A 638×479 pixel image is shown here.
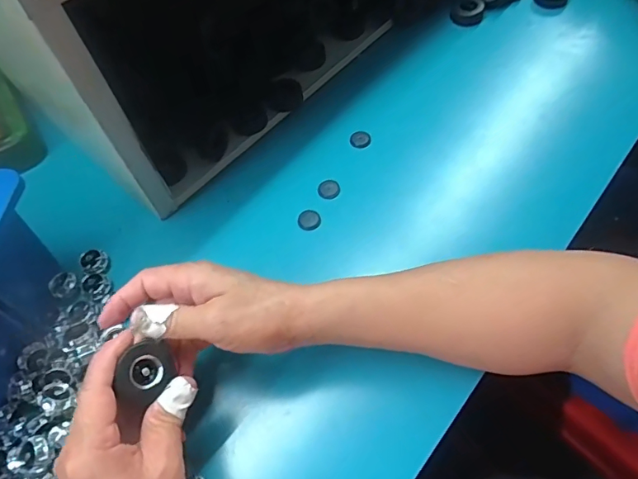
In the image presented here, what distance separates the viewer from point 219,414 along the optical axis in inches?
14.33

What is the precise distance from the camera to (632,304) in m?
0.311

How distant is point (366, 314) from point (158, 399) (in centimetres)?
14.6

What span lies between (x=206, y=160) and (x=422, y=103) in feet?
0.821

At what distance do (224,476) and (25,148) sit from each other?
0.398 m

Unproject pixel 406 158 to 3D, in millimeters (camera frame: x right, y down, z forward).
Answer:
(90, -85, 503)

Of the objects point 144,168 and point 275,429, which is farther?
point 144,168

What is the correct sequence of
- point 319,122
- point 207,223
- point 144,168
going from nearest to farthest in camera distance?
1. point 144,168
2. point 207,223
3. point 319,122

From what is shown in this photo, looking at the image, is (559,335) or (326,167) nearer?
(559,335)

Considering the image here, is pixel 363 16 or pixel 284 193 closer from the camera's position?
pixel 284 193

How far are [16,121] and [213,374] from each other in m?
0.368

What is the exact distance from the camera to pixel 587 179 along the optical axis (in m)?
0.477

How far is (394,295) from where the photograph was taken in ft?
1.073

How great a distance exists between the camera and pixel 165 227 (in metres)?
0.468

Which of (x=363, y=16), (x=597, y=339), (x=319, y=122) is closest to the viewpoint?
(x=597, y=339)

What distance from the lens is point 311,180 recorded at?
47.6 centimetres

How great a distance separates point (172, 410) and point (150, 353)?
38 millimetres

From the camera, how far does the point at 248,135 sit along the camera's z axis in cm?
50.0

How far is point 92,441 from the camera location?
0.856 ft

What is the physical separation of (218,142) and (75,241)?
16.8cm

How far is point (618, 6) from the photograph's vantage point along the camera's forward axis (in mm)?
641

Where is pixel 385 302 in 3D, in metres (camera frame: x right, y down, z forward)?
(0.044, 0.043, 0.327)

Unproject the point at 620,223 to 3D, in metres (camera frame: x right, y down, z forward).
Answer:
(0.450, -0.024, 0.736)
